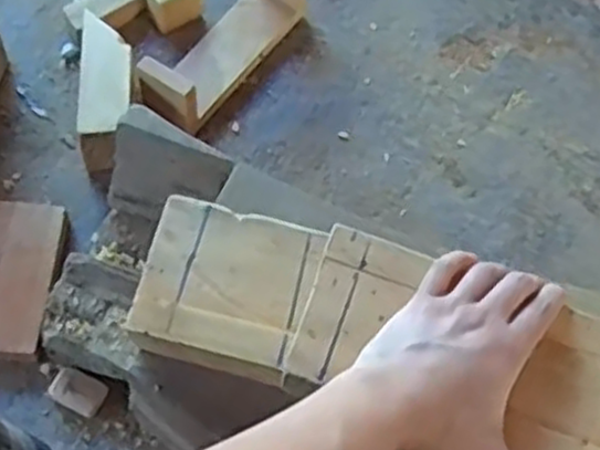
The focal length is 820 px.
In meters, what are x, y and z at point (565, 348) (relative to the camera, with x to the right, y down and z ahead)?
(0.159, 0.074, 0.507)

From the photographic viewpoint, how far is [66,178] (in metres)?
0.806

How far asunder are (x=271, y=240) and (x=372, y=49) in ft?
1.355

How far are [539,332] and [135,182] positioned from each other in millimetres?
344

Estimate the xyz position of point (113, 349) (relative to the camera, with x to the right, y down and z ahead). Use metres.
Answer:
(-0.152, 0.102, 0.663)

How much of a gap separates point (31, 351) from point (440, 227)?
0.398m

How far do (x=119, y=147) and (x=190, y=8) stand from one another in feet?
0.915

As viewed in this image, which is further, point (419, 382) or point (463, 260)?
point (463, 260)

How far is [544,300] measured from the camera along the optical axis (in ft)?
1.631

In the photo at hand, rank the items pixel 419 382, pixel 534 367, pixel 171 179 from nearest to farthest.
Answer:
pixel 419 382
pixel 534 367
pixel 171 179

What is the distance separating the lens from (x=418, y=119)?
86.9 centimetres

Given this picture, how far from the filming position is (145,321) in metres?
0.525

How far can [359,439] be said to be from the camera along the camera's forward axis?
15.21 inches

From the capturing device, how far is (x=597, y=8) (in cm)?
95.8

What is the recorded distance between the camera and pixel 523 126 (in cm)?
87.3

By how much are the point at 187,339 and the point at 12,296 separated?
0.850ft

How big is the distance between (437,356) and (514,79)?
527 mm

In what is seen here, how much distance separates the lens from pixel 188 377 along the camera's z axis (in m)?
0.550

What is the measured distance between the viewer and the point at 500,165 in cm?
85.0

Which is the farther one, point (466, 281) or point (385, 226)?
point (385, 226)

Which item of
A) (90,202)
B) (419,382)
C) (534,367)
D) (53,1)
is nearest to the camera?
(419,382)

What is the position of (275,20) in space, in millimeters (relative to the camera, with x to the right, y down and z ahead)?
(-27, -223, 892)
